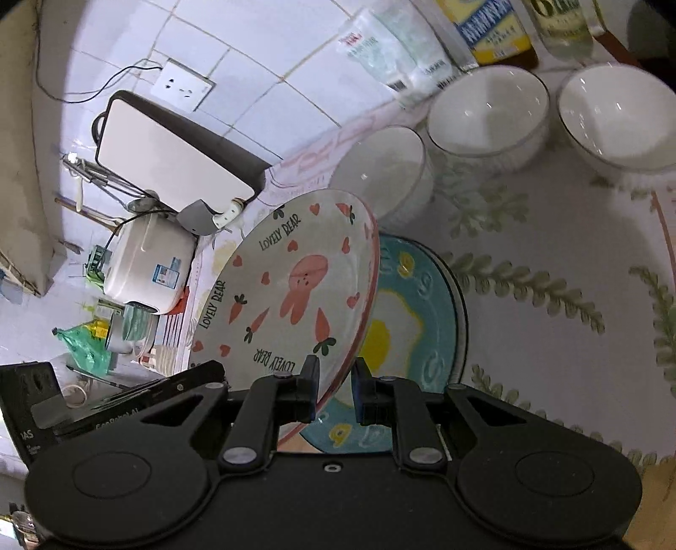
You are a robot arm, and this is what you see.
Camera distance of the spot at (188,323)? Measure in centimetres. 68.5
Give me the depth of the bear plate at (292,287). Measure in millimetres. 219
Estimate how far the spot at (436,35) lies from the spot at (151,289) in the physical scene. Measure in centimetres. 78.5
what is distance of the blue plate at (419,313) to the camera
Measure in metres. 0.239
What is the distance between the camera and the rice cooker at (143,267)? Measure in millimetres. 676
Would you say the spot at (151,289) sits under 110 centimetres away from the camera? yes
